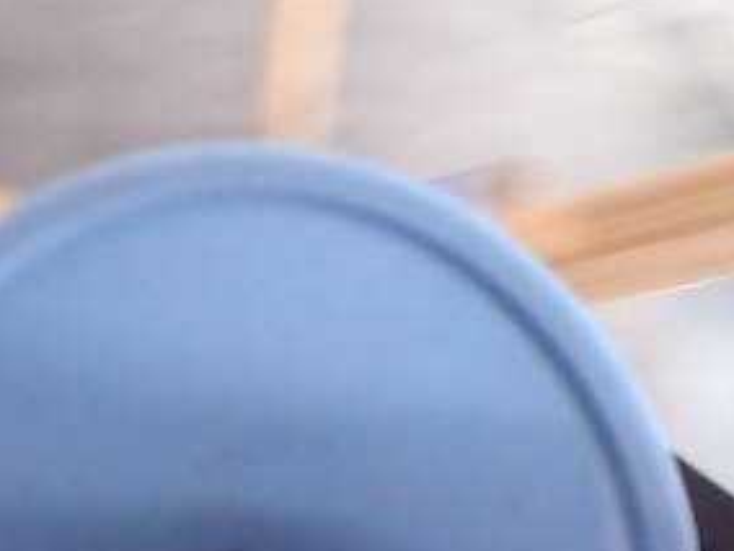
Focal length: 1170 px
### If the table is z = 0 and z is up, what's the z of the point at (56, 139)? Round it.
About 0 centimetres.

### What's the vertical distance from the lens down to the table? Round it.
About 34 centimetres.

